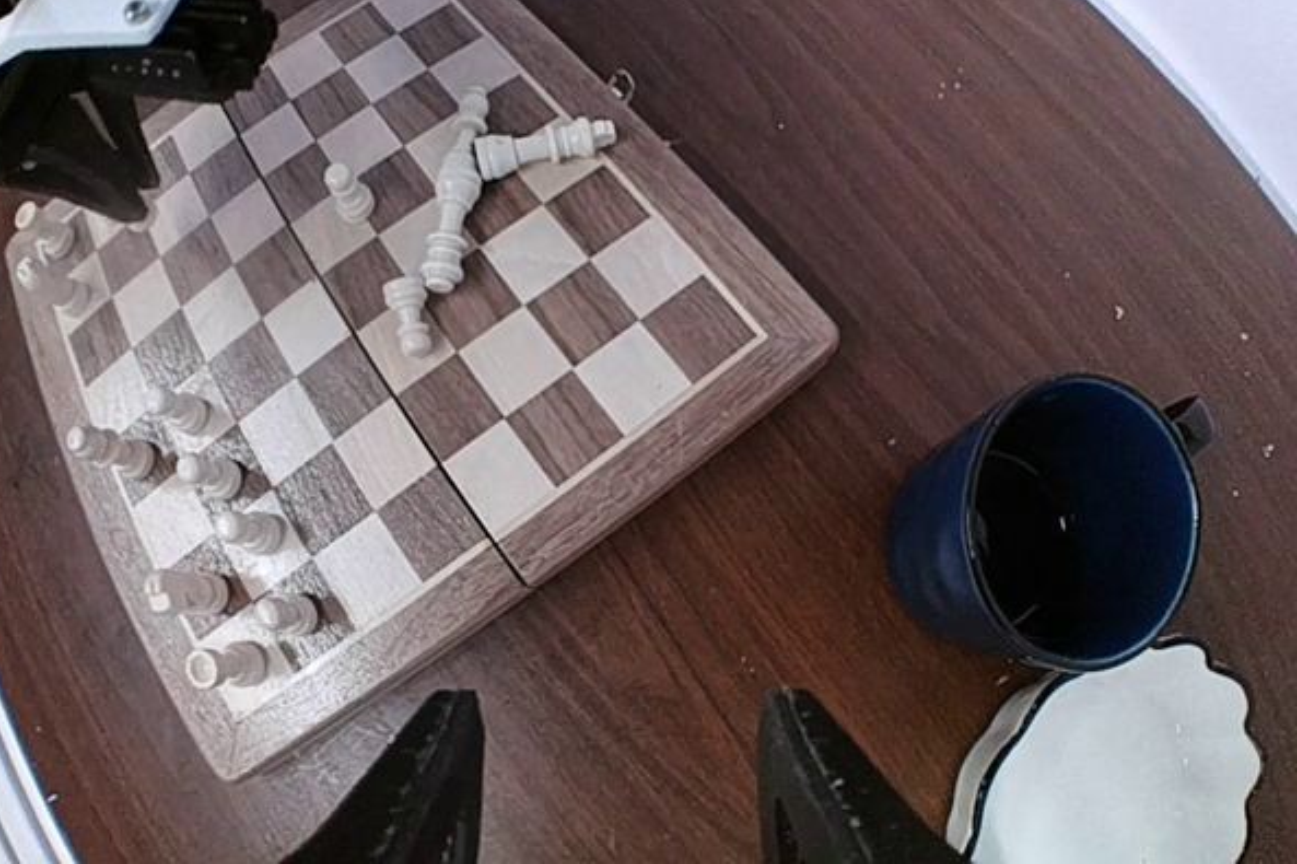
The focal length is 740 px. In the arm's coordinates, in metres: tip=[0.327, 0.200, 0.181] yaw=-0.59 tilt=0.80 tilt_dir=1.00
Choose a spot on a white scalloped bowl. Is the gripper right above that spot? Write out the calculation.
White scalloped bowl: pixel (1129, 764)
Where the gripper would land: (630, 662)
Offset right in the picture ≈ 0.199 m
Offset up in the picture ≈ -0.067 m
Picture right, in the arm's axes = (cos(yaw), sin(yaw)) = (cos(-0.59), sin(-0.59)) = (0.831, -0.556)
Picture up, in the arm's axes = (-sin(yaw), cos(yaw)) = (0.556, 0.831)
Move = offset right × picture right + offset up × picture up = 0.199 × (0.831, -0.556) + (-0.067) × (0.556, 0.831) = (0.128, -0.166) m
Target = tip + move = (0.327, 0.200) + (0.128, -0.166) = (0.455, 0.034) m
Length of the move = √(0.128² + (-0.166)²) = 0.210 m
Lined up (within 0.02 m)? 0.210 ≥ 0.02, so no
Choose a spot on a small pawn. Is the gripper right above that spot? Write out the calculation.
Small pawn: pixel (215, 475)
Where the gripper would land: (630, 662)
Offset right in the picture ≈ -0.151 m
Offset up in the picture ≈ 0.062 m
Picture right, in the arm's axes = (cos(yaw), sin(yaw)) = (cos(-0.59), sin(-0.59)) = (0.831, -0.556)
Picture up, in the arm's axes = (-sin(yaw), cos(yaw)) = (0.556, 0.831)
Move = offset right × picture right + offset up × picture up = -0.151 × (0.831, -0.556) + 0.062 × (0.556, 0.831) = (-0.091, 0.135) m
Target = tip + move = (0.327, 0.200) + (-0.091, 0.135) = (0.236, 0.335) m
Length of the move = √((-0.091)² + 0.135²) = 0.163 m
Lined up (within 0.02 m)? 0.163 ≥ 0.02, so no
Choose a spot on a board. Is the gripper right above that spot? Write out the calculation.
Board: pixel (620, 329)
Where the gripper would land: (630, 662)
Offset right in the picture ≈ -0.001 m
Offset up in the picture ≈ 0.118 m
Picture right, in the arm's axes = (cos(yaw), sin(yaw)) = (cos(-0.59), sin(-0.59)) = (0.831, -0.556)
Picture up, in the arm's axes = (-sin(yaw), cos(yaw)) = (0.556, 0.831)
Move = offset right × picture right + offset up × picture up = -0.001 × (0.831, -0.556) + 0.118 × (0.556, 0.831) = (0.065, 0.099) m
Target = tip + move = (0.327, 0.200) + (0.065, 0.099) = (0.392, 0.299) m
Length of the move = √(0.065² + 0.099²) = 0.118 m
Lined up (within 0.02 m)? 0.118 ≥ 0.02, so no
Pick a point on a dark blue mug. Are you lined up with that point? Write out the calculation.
Dark blue mug: pixel (1046, 530)
Where the gripper would land: (630, 662)
Offset right in the picture ≈ 0.163 m
Offset up in the picture ≈ 0.036 m
Picture right, in the arm's axes = (cos(yaw), sin(yaw)) = (cos(-0.59), sin(-0.59)) = (0.831, -0.556)
Picture up, in the arm's axes = (-sin(yaw), cos(yaw)) = (0.556, 0.831)
Move = offset right × picture right + offset up × picture up = 0.163 × (0.831, -0.556) + 0.036 × (0.556, 0.831) = (0.155, -0.061) m
Target = tip + move = (0.327, 0.200) + (0.155, -0.061) = (0.482, 0.139) m
Length of the move = √(0.155² + (-0.061)²) = 0.167 m
Lined up (within 0.02 m)? 0.167 ≥ 0.02, so no
